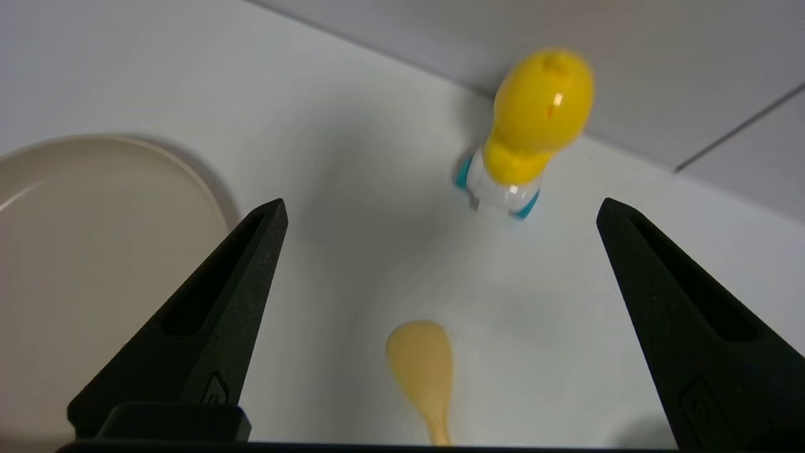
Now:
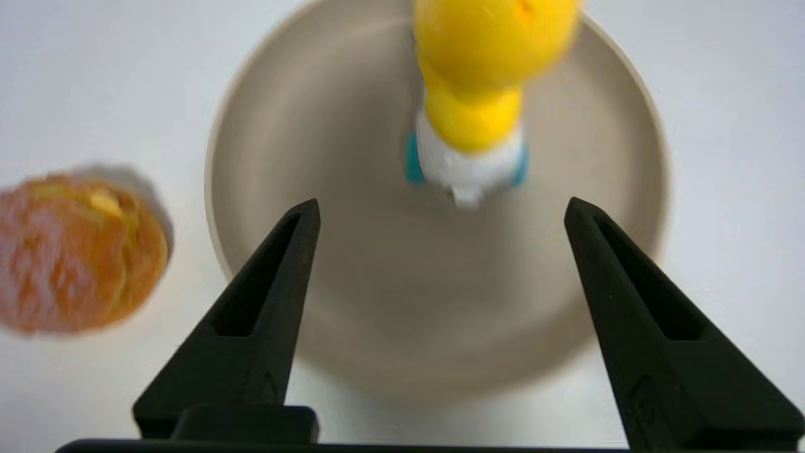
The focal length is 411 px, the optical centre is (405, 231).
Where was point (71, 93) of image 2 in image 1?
out of view
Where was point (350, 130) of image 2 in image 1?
[25, 268]
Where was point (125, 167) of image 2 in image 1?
out of view
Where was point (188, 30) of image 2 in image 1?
out of view
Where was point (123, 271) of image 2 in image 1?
out of view
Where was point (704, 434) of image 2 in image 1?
on the gripper
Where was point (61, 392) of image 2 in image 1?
out of view
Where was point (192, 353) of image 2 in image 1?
on the gripper
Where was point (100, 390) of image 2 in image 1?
out of view
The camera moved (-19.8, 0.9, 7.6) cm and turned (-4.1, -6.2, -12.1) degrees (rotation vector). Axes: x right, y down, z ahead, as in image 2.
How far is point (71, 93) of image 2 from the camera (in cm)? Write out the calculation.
Match in image 1: out of view, so can't triangulate
Depth by eye ≈ 24.6 cm
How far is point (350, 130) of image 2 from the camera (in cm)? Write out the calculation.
Match in image 1: (25, 268)
Lens distortion: small
Without the rotation = (25, 268) rotated by (4.1, 6.2, 12.1) degrees = (103, 168)
Parallax in x = 103 - 350 = -247 px
Pixels from centre = 103 - 405 = -302 px
Depth = (focal length * move right - pixels from centre * move ahead) / parallax = (411 * (-19.8) - (-302) * 7.6) / (-247) = (-8137.8 - (-2295.2)) / (-247) = -5842.6 / (-247) = 23.7 cm
